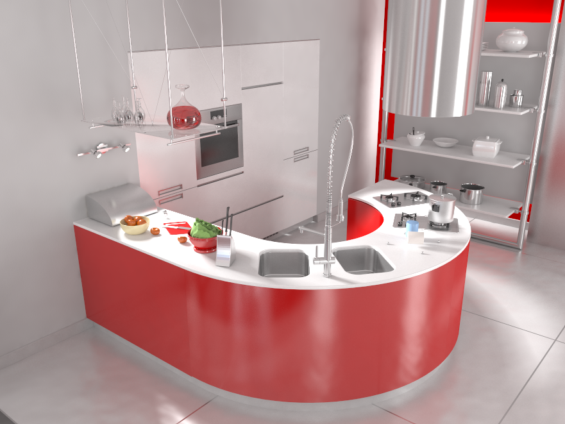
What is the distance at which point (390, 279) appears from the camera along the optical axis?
3243 millimetres

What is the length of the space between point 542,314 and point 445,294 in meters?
1.51

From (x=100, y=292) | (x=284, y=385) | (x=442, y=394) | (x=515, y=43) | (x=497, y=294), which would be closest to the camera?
(x=284, y=385)

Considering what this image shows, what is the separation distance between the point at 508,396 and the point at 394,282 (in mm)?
1170

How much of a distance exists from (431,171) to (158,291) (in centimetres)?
401

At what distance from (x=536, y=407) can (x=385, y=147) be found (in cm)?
364

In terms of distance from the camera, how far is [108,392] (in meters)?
3.68

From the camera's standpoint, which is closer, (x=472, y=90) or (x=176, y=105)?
(x=176, y=105)

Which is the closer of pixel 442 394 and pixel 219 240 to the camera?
pixel 219 240

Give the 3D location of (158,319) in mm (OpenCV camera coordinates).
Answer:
(-823, 713, 3759)

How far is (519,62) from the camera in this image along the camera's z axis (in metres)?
5.69

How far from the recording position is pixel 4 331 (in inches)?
154

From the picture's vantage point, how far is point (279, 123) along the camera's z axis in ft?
18.8

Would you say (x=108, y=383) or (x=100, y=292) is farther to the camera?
(x=100, y=292)

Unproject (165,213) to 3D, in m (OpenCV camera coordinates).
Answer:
(-0.86, 0.01, 4.17)

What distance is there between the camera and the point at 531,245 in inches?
234

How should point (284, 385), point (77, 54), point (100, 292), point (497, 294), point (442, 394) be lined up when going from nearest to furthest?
1. point (284, 385)
2. point (442, 394)
3. point (77, 54)
4. point (100, 292)
5. point (497, 294)

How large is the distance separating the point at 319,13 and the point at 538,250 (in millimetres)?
3310

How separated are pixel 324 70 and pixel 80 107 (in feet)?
9.60

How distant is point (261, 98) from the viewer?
17.9 feet

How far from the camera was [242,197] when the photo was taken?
552cm

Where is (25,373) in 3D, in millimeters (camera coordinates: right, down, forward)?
(-1752, 1100, 3881)

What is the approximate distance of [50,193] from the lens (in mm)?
3958
